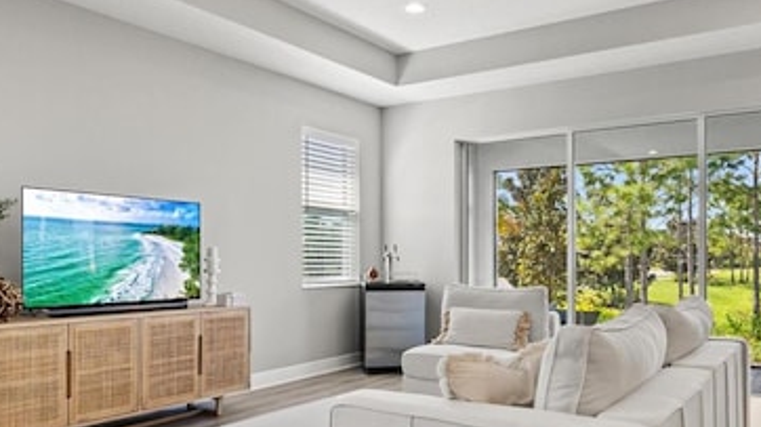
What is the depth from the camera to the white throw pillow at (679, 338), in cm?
255.1
